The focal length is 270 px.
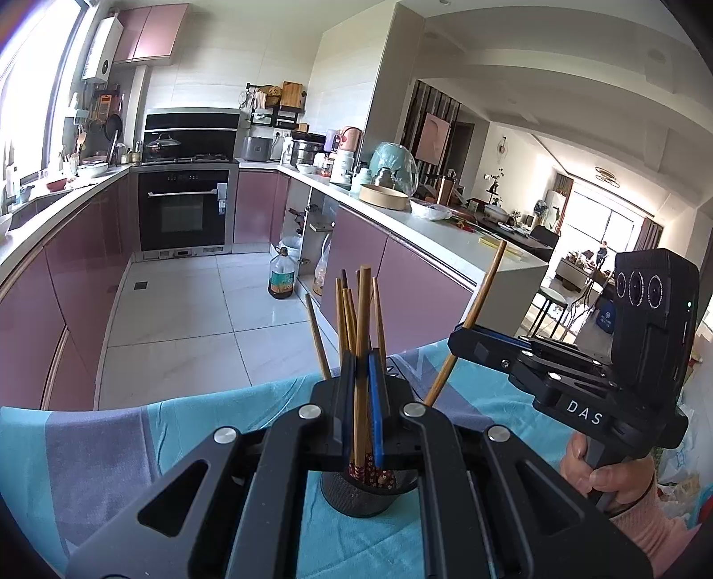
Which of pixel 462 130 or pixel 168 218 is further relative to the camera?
pixel 462 130

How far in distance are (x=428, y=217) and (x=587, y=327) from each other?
3223mm

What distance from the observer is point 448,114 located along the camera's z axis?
10.316ft

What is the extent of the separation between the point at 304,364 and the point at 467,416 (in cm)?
107.6

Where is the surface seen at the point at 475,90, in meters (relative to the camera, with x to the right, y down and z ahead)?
(1.480, -2.506, 2.591)

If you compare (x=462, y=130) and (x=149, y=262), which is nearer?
(x=149, y=262)

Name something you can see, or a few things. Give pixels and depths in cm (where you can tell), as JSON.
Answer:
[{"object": "oven", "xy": [182, 209], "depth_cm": 173.0}, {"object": "mesh holder", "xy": [361, 494]}]

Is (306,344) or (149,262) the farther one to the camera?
(149,262)

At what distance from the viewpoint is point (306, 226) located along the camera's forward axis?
1.696 m

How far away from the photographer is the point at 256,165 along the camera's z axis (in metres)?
1.879

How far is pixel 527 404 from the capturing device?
39.9 cm

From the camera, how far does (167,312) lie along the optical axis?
1353mm

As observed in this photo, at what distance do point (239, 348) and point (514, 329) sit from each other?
1376 mm

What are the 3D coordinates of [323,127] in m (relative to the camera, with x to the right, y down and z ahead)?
(-0.291, -1.306, 1.952)

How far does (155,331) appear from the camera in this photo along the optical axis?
120.1 cm

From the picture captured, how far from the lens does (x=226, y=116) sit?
6.047 ft

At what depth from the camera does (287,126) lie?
2.254 m

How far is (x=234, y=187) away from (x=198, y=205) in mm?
317
